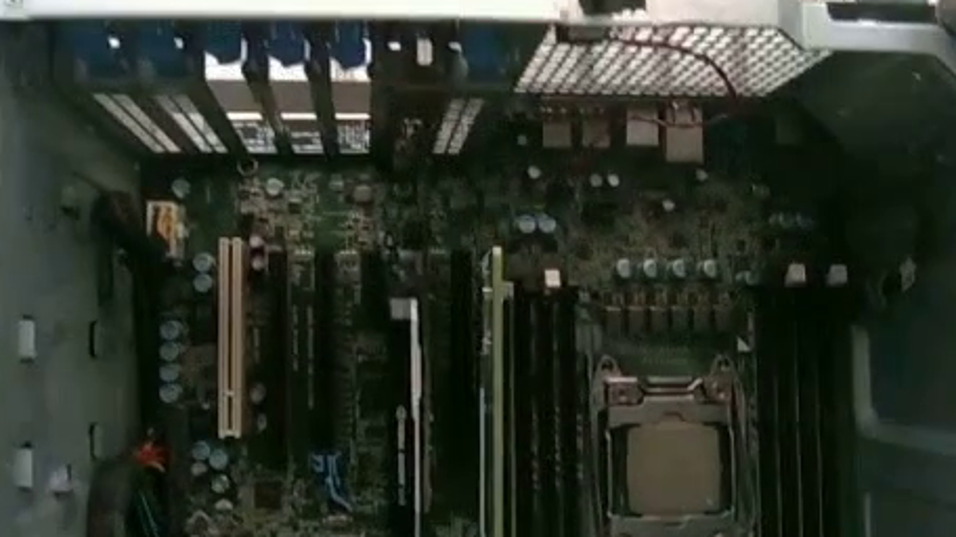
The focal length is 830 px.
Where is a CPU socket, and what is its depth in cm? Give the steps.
Location: (667, 439)
Opposite edges: (594, 469), (736, 466)
Size in the image = √((736 − 594)² + (469 − 466)²) = 142 px
True size ≈ 6.6 cm
Distance = focal length × true size / size in the image = 830 × 6.6 / 142 = 38.6 cm
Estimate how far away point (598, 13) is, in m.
0.24
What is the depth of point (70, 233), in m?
0.29
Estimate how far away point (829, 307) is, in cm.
39.4
